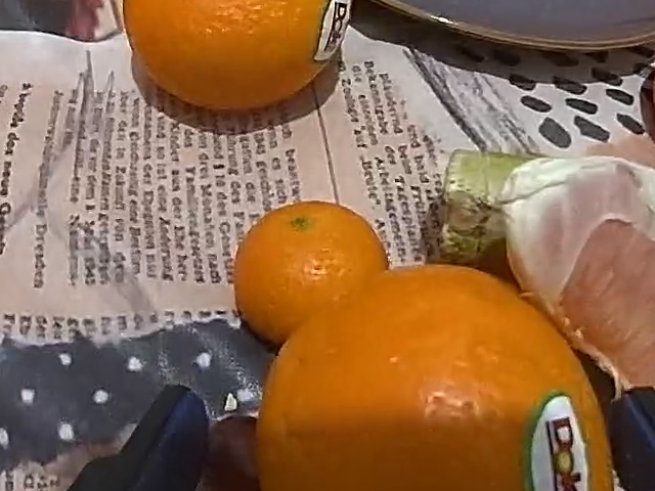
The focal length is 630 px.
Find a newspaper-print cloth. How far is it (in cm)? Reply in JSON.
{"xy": [1, 205], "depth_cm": 13.4}
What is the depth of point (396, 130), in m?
0.17
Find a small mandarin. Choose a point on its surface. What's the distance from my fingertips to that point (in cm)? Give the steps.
Where the fingertips would meet: at (410, 394), depth: about 13.1 cm
Small mandarin: at (306, 266), depth: about 12.0 cm
Forward = object depth - fingertip depth = 12.0 - 13.1 = -1.1 cm
Right of the fingertips: about -2.0 cm
Down from the fingertips: about -2.8 cm
Distance = sqrt(forward^2 + right^2 + down^2) = sqrt((-1.1)^2 + (-2.0)^2 + (-2.8)^2) = 3.6 cm
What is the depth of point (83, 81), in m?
0.16
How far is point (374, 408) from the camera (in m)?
0.09
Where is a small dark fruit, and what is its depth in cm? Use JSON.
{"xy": [234, 472], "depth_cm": 11.9}
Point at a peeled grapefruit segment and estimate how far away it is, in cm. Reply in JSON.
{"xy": [654, 306], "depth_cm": 11.0}
